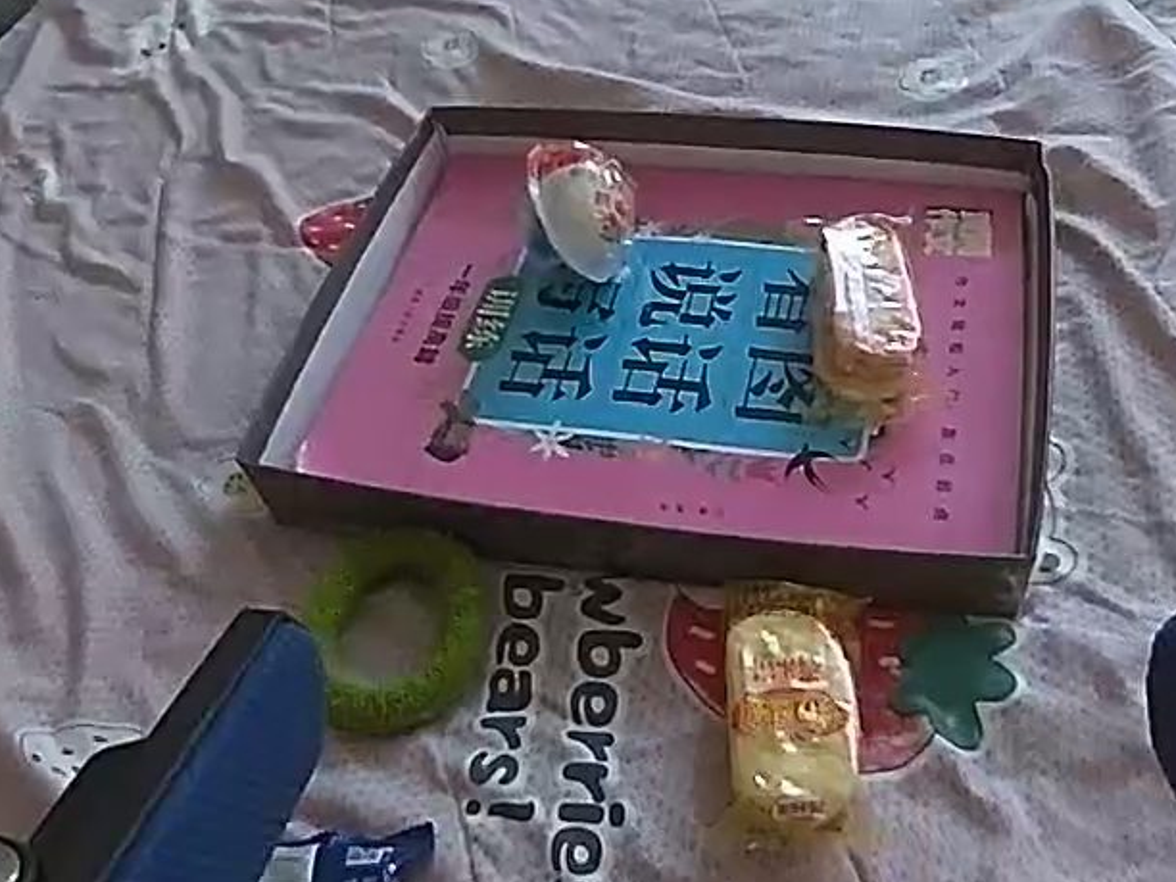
> If the yellow wrapped cake at 790,715 is going to bump into the wrapped round snack by moving sideways, it has to move which way in the picture, left or right?
1) right
2) left
2
> Pushing the wrapped orange cake at 869,310 from its right side in the image, would it travel toward the middle or the edge of the photo?
1) the middle
2) the edge
1
> If a cover slid in from the right edge of the image, would the yellow wrapped cake at 790,715 be hidden after or before the wrapped round snack?
1) before
2) after
1
> Rejecting the object shown higher in the frame, which of the yellow wrapped cake at 790,715 or the wrapped round snack would be chosen?
1) the yellow wrapped cake
2) the wrapped round snack
1
